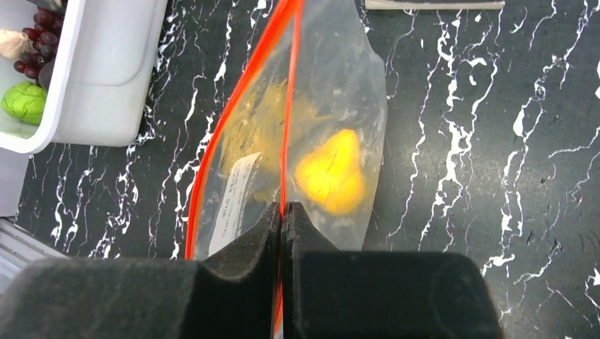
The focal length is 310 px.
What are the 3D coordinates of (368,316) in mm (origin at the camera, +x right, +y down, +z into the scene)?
(7, 14, 30)

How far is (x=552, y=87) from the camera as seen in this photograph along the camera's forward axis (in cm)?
29.9

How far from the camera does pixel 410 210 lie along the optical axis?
13.31 inches

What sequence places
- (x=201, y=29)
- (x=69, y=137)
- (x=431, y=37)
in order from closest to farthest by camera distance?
1. (x=431, y=37)
2. (x=69, y=137)
3. (x=201, y=29)

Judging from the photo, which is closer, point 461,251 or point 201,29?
point 461,251

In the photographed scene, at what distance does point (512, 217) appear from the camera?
30.4 cm

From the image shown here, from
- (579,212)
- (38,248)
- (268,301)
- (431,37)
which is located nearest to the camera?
(268,301)

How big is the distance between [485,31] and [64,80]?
0.46 m

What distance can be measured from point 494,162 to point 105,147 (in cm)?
56.0

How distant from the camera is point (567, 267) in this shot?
28.7 cm

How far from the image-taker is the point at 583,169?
11.31 inches

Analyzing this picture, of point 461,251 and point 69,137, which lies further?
point 69,137

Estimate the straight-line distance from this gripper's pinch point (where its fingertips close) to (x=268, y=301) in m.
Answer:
0.06

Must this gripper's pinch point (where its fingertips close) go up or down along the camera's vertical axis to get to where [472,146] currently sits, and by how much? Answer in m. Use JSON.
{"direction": "up", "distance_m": 0.045}

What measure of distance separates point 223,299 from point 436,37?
1.232 ft

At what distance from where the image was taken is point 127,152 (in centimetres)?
48.8

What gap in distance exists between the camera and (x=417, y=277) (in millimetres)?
32

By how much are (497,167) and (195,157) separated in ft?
1.23

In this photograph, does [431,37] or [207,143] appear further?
[207,143]

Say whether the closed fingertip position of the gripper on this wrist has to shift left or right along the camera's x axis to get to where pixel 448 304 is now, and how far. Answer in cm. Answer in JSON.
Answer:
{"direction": "right", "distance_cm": 2.3}

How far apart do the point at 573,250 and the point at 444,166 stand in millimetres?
137

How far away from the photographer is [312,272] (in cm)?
3.9

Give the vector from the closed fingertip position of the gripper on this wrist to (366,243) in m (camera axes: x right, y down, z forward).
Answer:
(0.085, 0.064, 0.203)

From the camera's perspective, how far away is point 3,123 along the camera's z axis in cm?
48.5

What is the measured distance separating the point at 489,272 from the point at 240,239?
1.011ft

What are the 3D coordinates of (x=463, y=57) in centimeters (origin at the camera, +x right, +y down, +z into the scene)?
(17.6, -12.5, 32.9)

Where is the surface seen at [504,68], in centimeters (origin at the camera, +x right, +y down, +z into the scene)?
(21.2, -10.8, 31.5)
